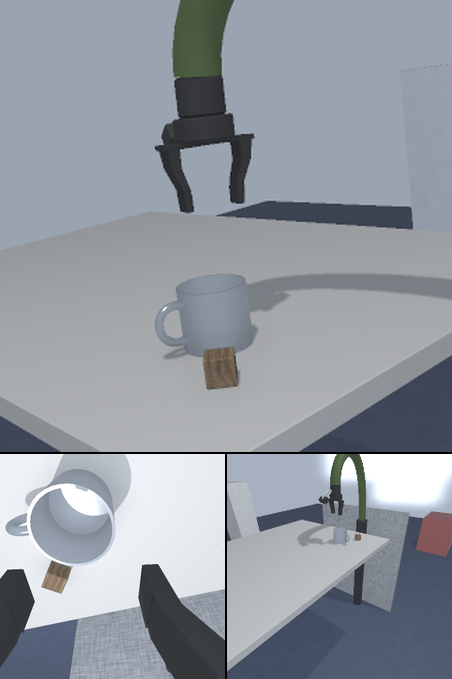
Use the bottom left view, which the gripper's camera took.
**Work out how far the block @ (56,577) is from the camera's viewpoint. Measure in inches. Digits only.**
10.2

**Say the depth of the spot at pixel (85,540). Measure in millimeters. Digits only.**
236

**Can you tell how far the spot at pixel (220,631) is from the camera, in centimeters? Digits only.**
56.9

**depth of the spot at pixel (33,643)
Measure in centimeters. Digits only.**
194.5

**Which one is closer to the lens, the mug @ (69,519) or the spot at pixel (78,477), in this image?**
spot at pixel (78,477)

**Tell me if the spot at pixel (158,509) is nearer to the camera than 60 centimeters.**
yes

